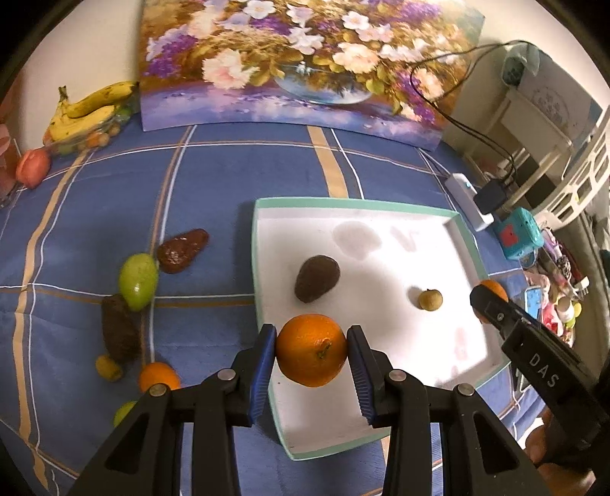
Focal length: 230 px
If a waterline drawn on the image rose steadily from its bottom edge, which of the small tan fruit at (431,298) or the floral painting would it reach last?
the floral painting
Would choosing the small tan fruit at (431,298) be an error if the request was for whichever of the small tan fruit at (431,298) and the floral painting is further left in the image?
yes
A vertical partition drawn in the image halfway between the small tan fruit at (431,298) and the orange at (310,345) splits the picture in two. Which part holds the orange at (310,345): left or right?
left
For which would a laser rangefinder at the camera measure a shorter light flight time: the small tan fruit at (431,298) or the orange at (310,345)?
the orange
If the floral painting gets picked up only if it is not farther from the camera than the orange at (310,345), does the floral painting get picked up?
no
